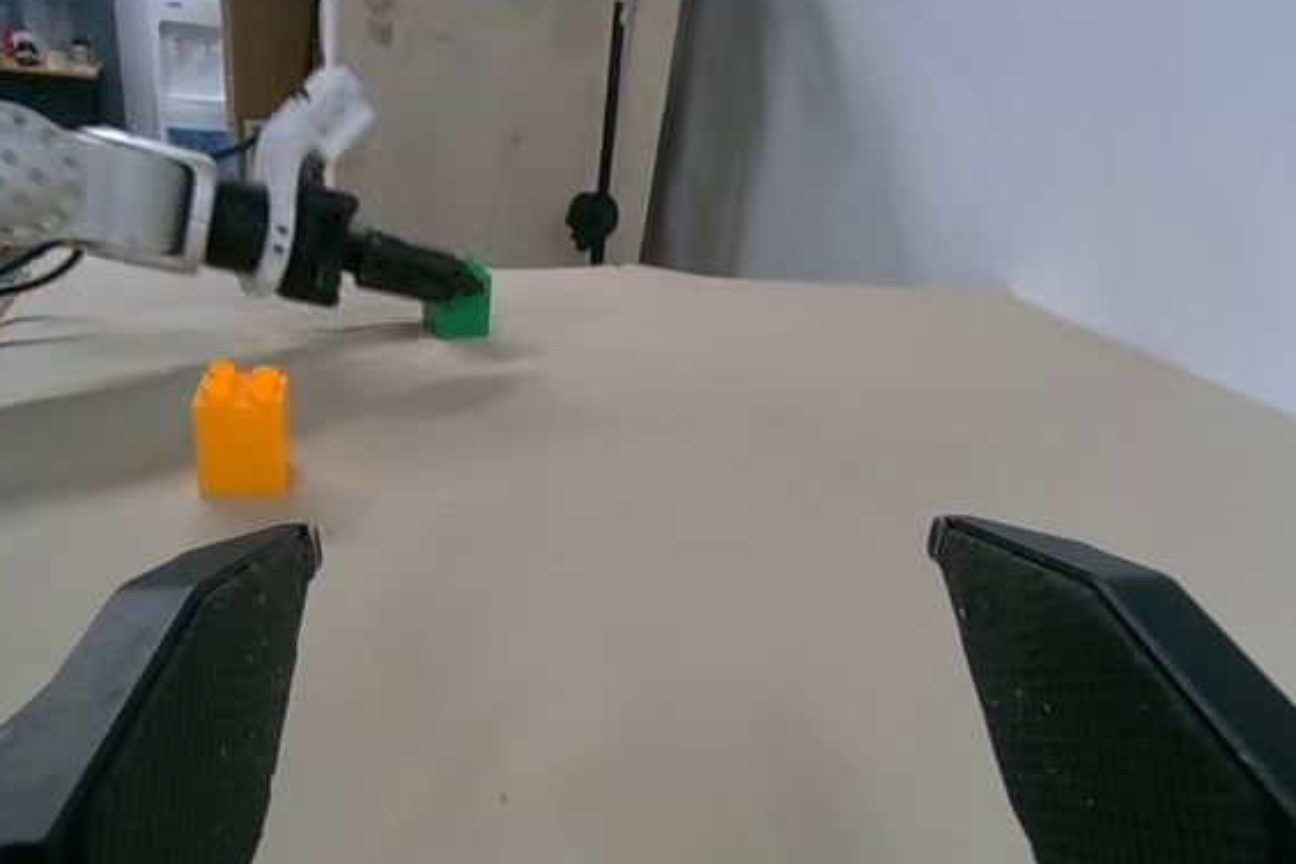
Query: Taking x as the pixel column, increasing rightward, which object would argmax over x return: the orange cube at <242, 423> or the green cube at <460, 318>?
Result: the green cube
Query: If the orange cube at <242, 423> slid into the green cube at <460, 318>, which way would the green cube at <460, 318> get knocked from the camera's view, left or right?
Result: right
Query: If a second camera were placed far out along the first camera's view direction, facing back at it, which object would it see as closer, the orange cube at <242, 423> or the green cube at <460, 318>?
Result: the green cube
